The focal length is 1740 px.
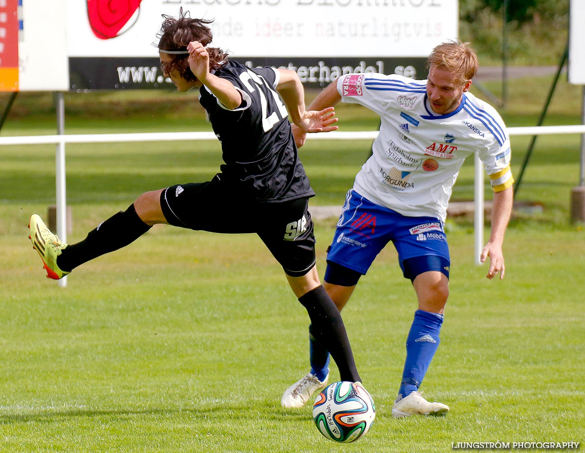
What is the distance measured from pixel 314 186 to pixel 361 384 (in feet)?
82.4

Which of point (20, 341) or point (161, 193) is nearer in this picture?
point (161, 193)

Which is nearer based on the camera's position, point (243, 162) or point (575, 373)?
point (243, 162)

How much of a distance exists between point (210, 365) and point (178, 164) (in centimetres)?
3128

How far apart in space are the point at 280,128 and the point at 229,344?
460 centimetres

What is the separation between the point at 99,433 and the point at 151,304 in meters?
6.75

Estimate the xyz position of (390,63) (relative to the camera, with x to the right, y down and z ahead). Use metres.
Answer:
(1.20, -1.99, 21.31)

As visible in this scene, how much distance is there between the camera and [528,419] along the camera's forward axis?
9.43 meters

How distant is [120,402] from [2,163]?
1311 inches

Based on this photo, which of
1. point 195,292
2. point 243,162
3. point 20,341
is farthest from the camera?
point 195,292

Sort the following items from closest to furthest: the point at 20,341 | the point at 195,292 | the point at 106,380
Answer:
the point at 106,380
the point at 20,341
the point at 195,292

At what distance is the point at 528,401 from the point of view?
10.1 metres

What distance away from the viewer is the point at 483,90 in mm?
63531

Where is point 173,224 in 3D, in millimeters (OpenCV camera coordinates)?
(-610, -10, 8953)

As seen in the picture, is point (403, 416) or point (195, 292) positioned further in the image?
point (195, 292)

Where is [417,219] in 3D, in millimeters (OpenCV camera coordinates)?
(719, -38, 10016)

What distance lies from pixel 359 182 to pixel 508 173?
1.16m

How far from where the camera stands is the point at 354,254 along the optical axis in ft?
33.2

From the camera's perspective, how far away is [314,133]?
33.7 ft

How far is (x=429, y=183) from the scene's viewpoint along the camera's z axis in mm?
10125

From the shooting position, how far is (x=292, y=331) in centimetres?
1405

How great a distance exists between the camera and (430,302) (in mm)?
9695

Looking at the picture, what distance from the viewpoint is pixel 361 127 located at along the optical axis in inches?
2311
